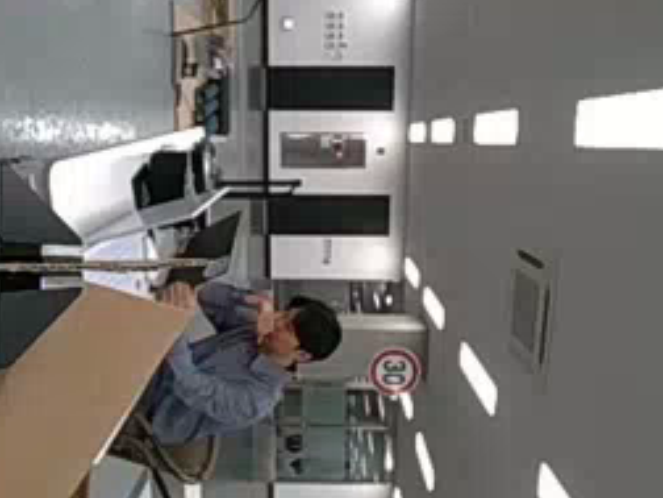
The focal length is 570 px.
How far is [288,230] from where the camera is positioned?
10498mm

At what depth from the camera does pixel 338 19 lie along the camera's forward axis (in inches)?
385.00

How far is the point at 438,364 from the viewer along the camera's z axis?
7372mm

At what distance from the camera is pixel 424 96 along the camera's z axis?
332.20 inches

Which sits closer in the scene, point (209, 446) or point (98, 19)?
point (209, 446)

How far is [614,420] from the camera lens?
3067 mm

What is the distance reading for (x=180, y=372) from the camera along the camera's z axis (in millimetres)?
1583

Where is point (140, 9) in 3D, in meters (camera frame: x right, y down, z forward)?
(-1.194, -1.498, 3.549)

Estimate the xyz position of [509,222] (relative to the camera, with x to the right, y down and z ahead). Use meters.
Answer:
(1.457, -0.213, 4.747)

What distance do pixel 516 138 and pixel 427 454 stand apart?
16.557ft

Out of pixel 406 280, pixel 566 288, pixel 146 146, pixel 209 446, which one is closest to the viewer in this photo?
pixel 146 146

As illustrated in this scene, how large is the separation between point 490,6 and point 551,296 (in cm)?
295.1

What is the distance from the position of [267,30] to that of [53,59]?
798.0 centimetres

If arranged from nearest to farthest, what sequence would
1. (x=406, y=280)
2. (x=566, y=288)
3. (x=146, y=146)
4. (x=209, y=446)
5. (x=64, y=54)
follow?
(x=146, y=146)
(x=209, y=446)
(x=64, y=54)
(x=566, y=288)
(x=406, y=280)

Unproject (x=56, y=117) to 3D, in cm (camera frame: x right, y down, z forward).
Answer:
(-121.9, -58.3, 249.0)

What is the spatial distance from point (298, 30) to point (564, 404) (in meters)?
8.058

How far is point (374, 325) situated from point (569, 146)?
17.356 ft

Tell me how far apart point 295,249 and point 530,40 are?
22.127 ft

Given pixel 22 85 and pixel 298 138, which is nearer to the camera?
pixel 22 85

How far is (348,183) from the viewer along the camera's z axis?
33.660 feet

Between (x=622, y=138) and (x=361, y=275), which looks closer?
(x=622, y=138)

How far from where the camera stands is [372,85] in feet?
32.571

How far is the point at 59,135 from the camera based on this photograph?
2.505 metres
